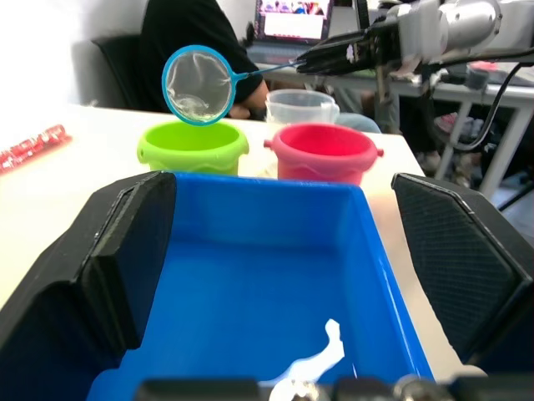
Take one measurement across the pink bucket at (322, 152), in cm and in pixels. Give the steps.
Actual size ≈ 11.1 cm
Opposite edges: (272, 149), (377, 157)
Size in the image = √((377 - 272)² + (157 - 149)²) = 105 px
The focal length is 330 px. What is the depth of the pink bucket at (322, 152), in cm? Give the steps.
Distance = focal length × actual size / size in the image = 330 × 11.1 / 105 = 34.9 cm
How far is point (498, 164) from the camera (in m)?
1.141
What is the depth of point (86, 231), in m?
0.061
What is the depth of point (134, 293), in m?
0.065
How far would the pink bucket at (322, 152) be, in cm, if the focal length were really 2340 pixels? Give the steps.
Distance = focal length × actual size / size in the image = 2340 × 11.1 / 105 = 247.4 cm
